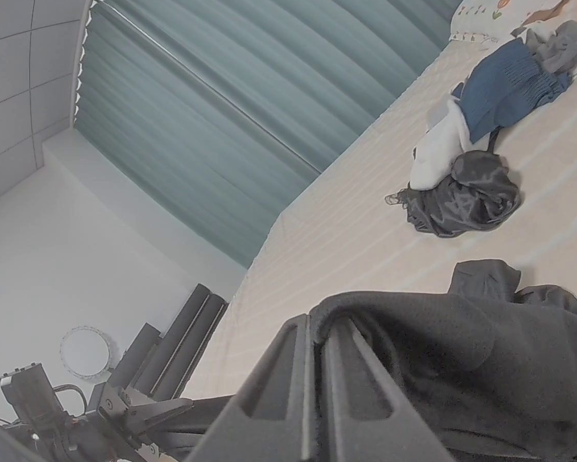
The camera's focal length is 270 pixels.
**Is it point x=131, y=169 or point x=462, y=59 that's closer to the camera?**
point x=462, y=59

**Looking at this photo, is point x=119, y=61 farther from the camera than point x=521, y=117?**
yes

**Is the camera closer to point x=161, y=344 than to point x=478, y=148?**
no

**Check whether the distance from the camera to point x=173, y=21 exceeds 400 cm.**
no

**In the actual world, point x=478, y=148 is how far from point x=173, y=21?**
214 cm

